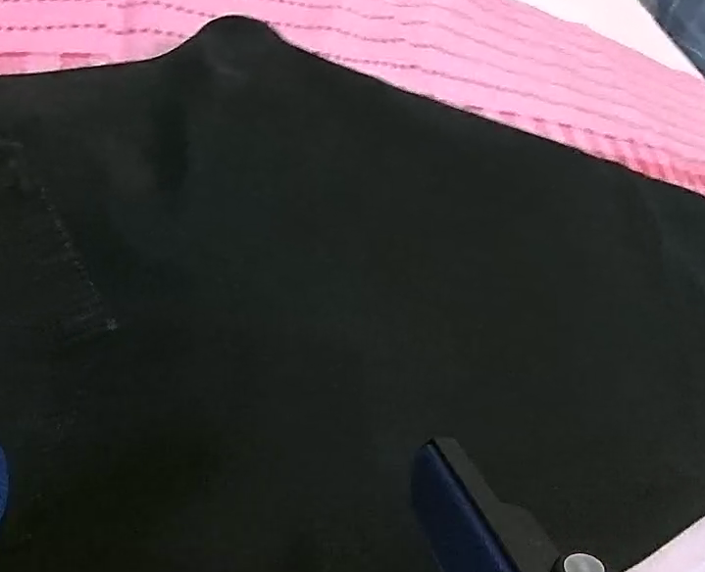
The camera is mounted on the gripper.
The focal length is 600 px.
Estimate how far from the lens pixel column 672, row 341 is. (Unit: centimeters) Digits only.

28.2

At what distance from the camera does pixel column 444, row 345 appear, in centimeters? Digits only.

20.5

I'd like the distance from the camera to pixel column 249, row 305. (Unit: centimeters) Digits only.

17.3

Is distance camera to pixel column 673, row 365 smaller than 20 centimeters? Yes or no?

No.

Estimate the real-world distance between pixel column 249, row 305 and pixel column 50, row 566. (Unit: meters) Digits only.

0.091

